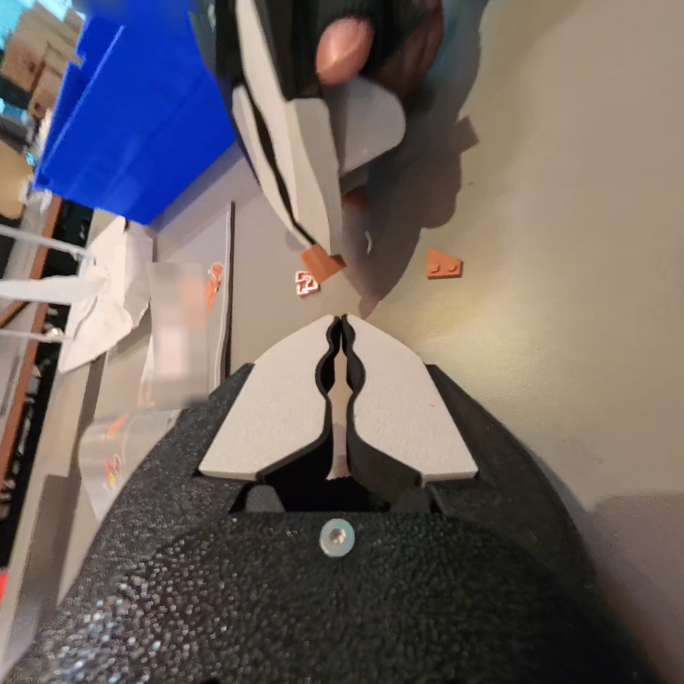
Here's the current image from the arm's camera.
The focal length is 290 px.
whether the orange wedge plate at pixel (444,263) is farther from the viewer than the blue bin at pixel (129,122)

No

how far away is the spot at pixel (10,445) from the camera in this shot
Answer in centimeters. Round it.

110 centimeters

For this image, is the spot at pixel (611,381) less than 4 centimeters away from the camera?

No

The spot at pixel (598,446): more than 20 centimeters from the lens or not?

No

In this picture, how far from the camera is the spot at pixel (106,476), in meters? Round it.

0.21 meters

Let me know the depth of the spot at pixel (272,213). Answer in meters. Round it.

0.23 meters

